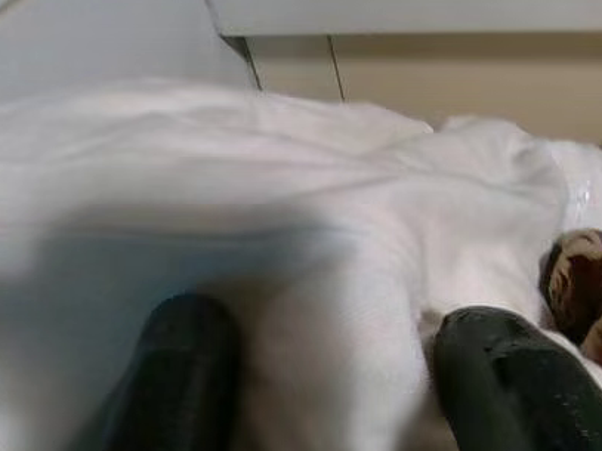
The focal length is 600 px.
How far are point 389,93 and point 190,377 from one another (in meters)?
0.32

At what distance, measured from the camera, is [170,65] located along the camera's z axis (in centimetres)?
34.1

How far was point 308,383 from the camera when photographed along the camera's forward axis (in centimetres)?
8.3

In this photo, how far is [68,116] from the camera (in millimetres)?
139

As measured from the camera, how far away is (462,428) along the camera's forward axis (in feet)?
0.26

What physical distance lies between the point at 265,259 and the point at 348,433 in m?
0.03

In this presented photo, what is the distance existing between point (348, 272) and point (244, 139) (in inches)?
2.09

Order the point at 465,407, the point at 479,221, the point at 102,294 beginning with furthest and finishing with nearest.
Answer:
the point at 479,221 > the point at 102,294 > the point at 465,407

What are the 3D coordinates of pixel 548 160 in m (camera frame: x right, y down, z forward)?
(0.078, -0.020, 0.191)

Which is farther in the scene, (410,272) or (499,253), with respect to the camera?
(499,253)

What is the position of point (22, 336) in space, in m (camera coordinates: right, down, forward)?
(-0.048, 0.019, 0.101)

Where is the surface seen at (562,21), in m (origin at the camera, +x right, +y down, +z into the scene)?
(0.115, -0.090, 0.271)

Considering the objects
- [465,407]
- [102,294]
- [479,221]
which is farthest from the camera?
[479,221]

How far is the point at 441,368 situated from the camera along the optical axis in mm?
88

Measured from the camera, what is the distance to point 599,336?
5.41 inches

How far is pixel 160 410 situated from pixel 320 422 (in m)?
0.03

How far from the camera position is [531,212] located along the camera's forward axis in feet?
0.48

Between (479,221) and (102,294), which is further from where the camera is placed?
(479,221)

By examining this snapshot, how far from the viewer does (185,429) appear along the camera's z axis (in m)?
0.07

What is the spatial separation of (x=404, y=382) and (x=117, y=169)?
0.07 meters

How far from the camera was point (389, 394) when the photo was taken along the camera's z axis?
8.2 centimetres

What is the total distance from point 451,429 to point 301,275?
3.1cm

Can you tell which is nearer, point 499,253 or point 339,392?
point 339,392
